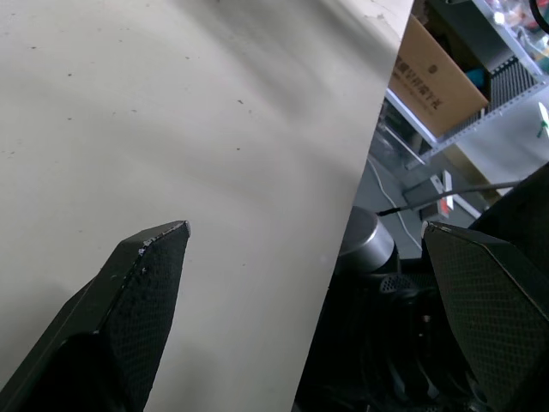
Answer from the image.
What distance is the surface at x=462, y=323 from the camera at? Round it.
8 cm.
Can you estimate how far the surface at x=308, y=93 is from the surface at x=44, y=278? Round it.
20 cm.
For this image, is the camera closer to the surface at x=129, y=290 or not, when compared with the surface at x=4, y=348?
Yes.
